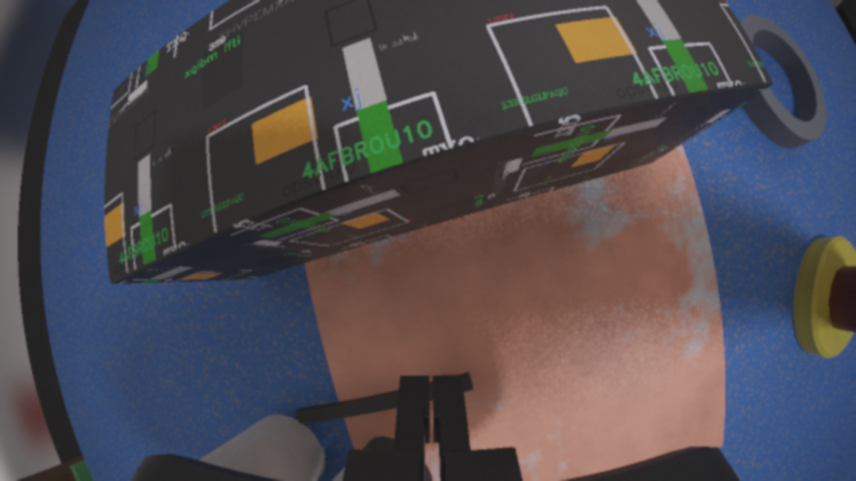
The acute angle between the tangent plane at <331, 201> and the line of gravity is 0 degrees.
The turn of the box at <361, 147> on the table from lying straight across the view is 15 degrees.
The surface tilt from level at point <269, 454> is 90 degrees.
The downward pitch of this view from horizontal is 81 degrees.
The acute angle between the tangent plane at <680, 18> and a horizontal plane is 0 degrees.
